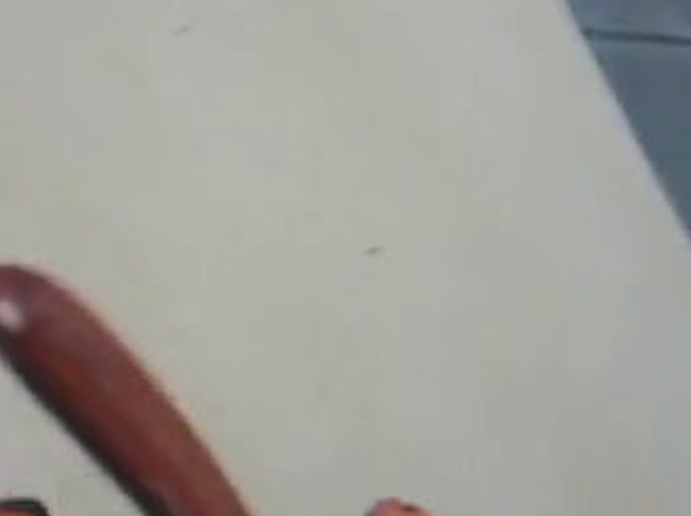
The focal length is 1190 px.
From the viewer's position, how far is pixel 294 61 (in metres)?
0.330

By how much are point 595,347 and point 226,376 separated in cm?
21.0

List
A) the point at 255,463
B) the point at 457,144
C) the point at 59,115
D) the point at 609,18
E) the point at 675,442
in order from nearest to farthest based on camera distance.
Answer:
1. the point at 59,115
2. the point at 255,463
3. the point at 457,144
4. the point at 675,442
5. the point at 609,18

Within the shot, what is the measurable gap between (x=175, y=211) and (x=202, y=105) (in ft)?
0.109

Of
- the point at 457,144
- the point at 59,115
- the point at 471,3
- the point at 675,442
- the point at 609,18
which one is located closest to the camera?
the point at 59,115

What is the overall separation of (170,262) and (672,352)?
296 mm

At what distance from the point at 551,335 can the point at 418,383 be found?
0.307ft

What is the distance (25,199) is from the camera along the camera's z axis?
231 millimetres

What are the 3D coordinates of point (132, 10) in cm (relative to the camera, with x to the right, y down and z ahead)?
(-5.0, -5.8, 27.7)

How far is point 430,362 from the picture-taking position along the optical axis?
34.3 centimetres

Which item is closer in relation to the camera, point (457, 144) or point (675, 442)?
point (457, 144)

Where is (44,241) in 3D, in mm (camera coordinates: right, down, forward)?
(-60, -3, 232)

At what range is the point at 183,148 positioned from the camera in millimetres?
277

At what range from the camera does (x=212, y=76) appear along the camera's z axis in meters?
0.296

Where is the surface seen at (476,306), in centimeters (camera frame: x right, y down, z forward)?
(4.0, 1.5, 37.6)

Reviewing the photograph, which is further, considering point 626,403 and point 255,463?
point 626,403

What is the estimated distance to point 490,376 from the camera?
0.370 m

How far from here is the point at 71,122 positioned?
24.9 cm

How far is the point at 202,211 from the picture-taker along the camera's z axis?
0.907 ft

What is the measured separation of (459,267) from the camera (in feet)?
1.229

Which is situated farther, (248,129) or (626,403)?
(626,403)

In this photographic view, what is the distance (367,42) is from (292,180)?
74 mm

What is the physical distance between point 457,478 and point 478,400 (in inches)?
1.22
